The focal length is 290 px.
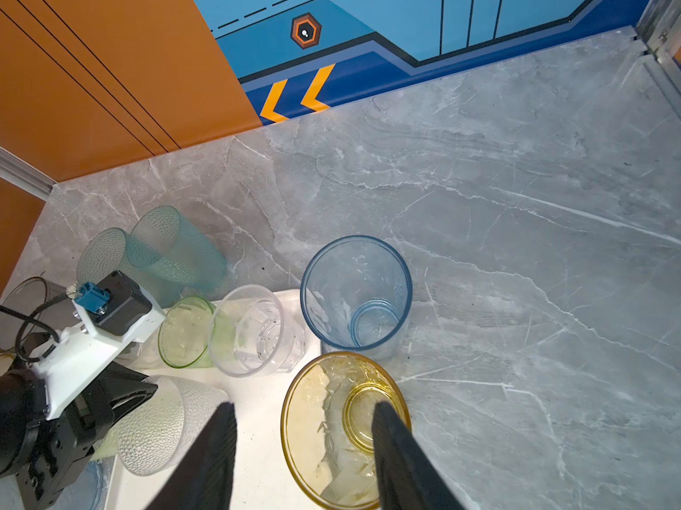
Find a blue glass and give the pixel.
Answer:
[354, 294]

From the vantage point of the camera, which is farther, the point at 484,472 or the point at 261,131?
the point at 261,131

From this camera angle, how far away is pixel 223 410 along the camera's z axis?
8.6 cm

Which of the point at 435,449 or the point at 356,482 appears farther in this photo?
the point at 435,449

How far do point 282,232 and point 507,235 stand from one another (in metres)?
0.283

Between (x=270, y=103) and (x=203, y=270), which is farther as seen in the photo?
(x=270, y=103)

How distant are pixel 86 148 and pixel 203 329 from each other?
1.909 feet

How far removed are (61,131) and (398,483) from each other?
82.3cm

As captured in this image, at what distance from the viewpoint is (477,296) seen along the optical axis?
0.336 metres

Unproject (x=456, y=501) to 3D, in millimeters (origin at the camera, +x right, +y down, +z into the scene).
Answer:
(23, 46, 63)

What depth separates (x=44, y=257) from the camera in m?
0.549

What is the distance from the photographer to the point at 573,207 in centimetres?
34.9

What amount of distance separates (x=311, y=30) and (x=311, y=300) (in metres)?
0.389

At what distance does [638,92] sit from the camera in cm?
38.5

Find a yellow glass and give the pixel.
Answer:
[334, 431]

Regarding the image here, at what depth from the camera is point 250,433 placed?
330 mm

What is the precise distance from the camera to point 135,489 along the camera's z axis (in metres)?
0.332

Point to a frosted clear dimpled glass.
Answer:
(158,426)

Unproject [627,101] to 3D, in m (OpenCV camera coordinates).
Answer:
(0.333, -0.170, 0.383)

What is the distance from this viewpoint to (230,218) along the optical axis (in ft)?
1.525
